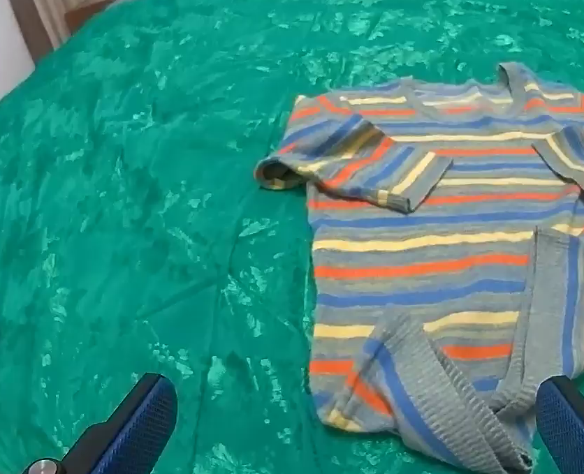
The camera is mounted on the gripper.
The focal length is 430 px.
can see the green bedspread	yes
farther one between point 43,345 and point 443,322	point 43,345
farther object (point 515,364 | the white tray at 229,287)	not found
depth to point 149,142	510 millimeters
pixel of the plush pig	not found
